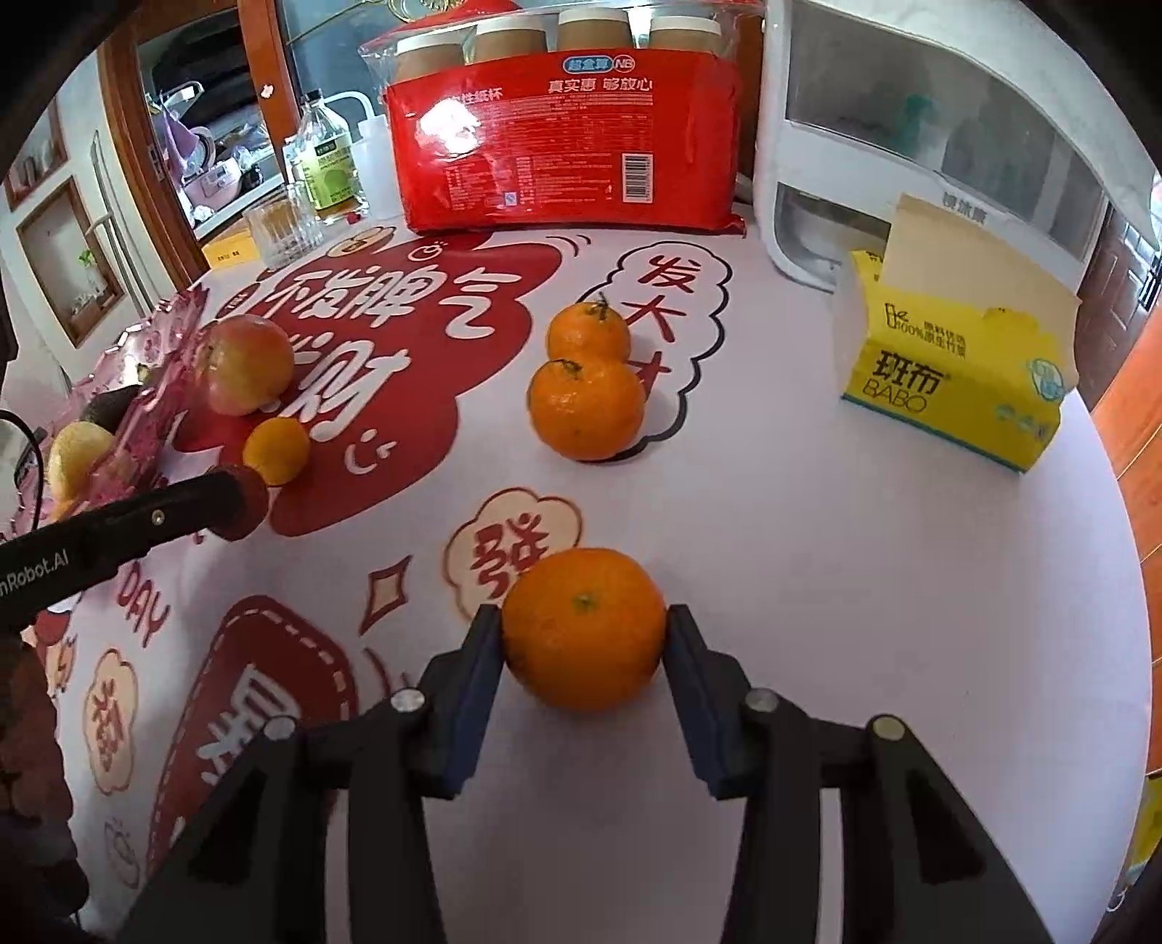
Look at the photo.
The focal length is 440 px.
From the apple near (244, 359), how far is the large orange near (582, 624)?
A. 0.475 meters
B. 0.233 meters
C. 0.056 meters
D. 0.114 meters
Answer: B
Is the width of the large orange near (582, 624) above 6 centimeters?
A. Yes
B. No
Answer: B
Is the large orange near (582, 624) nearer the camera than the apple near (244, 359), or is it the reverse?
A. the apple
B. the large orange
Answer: B
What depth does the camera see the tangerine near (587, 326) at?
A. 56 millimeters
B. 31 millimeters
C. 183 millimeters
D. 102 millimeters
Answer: C
